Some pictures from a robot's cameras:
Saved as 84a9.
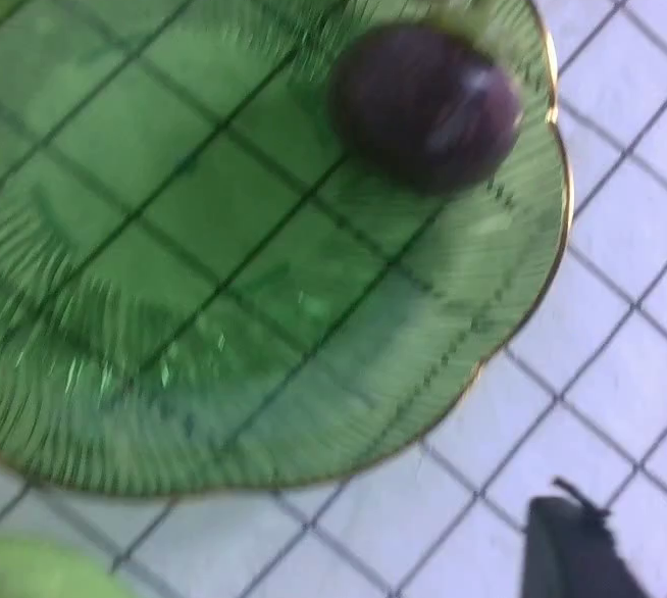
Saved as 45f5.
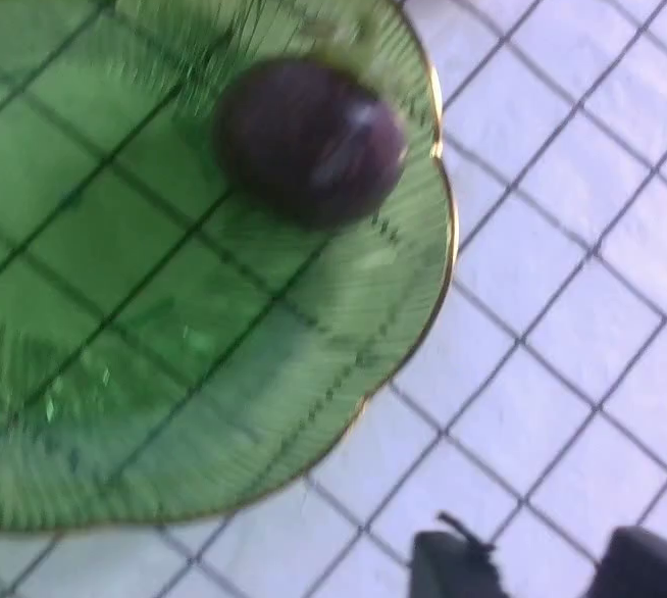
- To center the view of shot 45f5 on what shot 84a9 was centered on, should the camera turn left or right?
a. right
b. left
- b
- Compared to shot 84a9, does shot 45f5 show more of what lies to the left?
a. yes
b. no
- b
